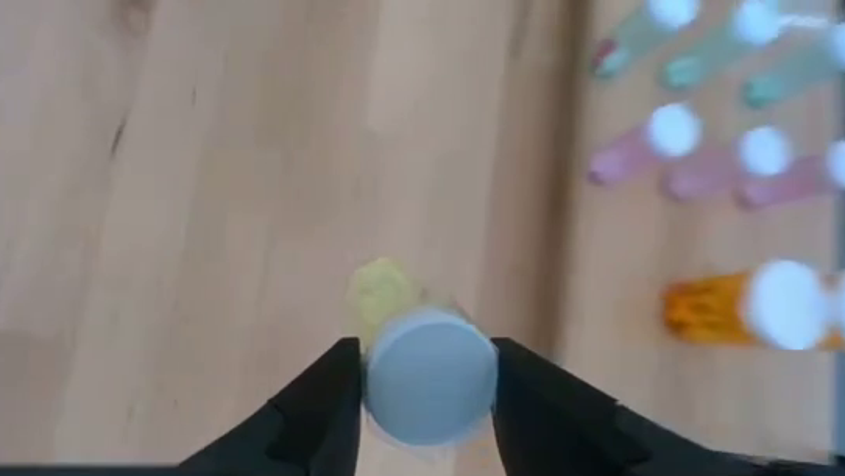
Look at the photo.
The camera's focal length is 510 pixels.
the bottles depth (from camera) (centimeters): 25
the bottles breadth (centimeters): 4
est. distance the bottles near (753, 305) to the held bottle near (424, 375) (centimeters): 24
